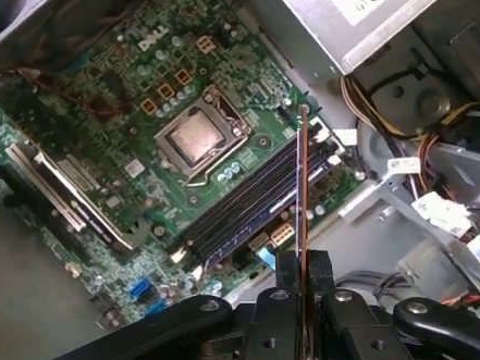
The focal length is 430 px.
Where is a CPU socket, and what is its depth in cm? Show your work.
Pixel: (209, 129)
Edge pixels: (172, 164), (233, 108)
Size in pixels = sqrt((233 - 172)^2 + (164 - 108)^2) = 83 px
True size ≈ 6.7 cm
Distance from the camera = focal length * true size / size in pixels = 430 * 6.7 / 83 = 34.7 cm
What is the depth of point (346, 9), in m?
0.21
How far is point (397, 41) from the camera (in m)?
0.36
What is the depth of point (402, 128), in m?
0.37
